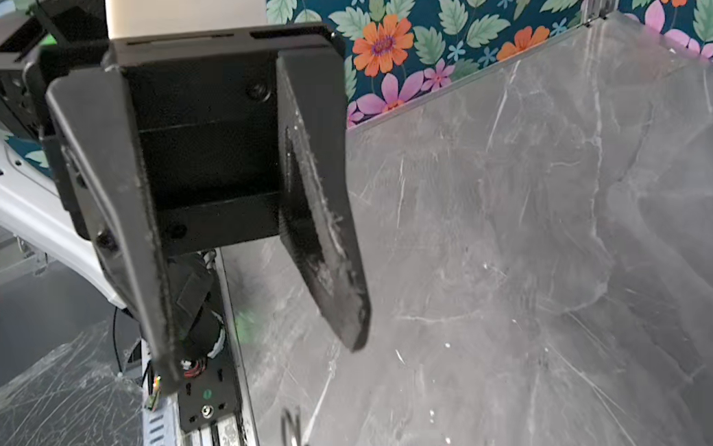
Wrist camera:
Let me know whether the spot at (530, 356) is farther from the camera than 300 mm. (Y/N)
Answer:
Y
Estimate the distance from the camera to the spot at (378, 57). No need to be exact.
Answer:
about 778 mm
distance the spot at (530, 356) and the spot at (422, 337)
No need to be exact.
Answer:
about 105 mm
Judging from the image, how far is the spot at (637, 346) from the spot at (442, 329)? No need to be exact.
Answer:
about 177 mm
